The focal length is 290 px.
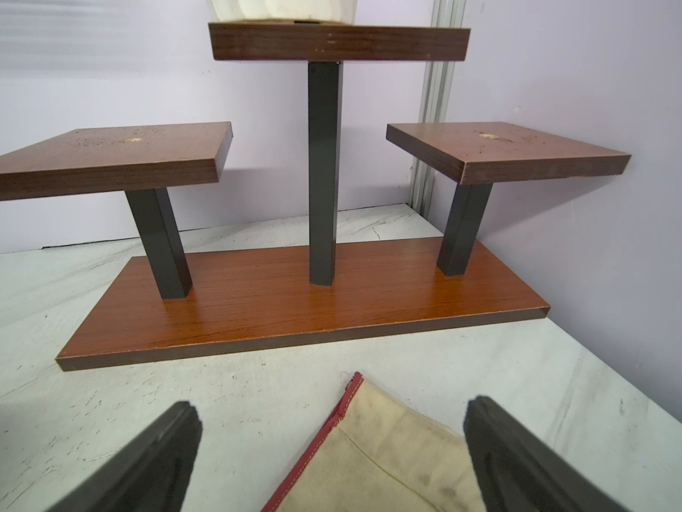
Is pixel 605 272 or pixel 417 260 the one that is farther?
pixel 417 260

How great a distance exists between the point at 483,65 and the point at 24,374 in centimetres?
58.3

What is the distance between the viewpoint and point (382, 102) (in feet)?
1.503

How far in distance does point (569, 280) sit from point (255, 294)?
33.6 cm

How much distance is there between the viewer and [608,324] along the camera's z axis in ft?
0.937

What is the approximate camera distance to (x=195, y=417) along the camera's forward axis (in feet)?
0.306

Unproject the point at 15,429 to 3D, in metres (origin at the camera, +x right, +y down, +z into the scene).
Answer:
(-0.239, 0.119, 0.202)

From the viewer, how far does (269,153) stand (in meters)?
0.435

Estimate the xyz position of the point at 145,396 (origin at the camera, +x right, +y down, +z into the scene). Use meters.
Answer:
(-0.160, 0.106, 0.229)

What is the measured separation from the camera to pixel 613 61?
0.829ft

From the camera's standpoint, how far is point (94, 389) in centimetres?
23.1

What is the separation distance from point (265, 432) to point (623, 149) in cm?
36.6

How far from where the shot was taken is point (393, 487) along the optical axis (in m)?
0.179

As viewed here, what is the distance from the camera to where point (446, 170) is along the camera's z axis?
0.226 m

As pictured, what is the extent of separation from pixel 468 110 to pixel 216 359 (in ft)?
1.436

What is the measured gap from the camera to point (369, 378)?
9.95 inches

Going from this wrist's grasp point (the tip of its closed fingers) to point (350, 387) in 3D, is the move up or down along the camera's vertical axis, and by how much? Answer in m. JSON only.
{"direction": "down", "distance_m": 0.045}

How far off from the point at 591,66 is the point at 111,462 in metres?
0.404

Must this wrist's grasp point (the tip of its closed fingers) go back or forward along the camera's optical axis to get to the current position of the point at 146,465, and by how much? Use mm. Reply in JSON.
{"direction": "back", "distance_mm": 27}

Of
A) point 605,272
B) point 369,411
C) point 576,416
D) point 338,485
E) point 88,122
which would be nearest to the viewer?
point 338,485

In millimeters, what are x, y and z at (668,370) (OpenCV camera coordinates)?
(269, 88, 249)

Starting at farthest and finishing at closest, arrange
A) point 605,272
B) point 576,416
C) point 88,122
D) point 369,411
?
point 88,122
point 605,272
point 576,416
point 369,411

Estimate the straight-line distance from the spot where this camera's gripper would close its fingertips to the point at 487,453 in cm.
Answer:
4.7

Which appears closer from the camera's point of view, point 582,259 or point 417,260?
point 582,259

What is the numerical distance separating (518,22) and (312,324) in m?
0.385

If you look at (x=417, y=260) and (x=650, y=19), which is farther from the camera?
(x=417, y=260)

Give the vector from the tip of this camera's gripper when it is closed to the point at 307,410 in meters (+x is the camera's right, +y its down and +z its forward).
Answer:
(-0.023, 0.064, 0.130)
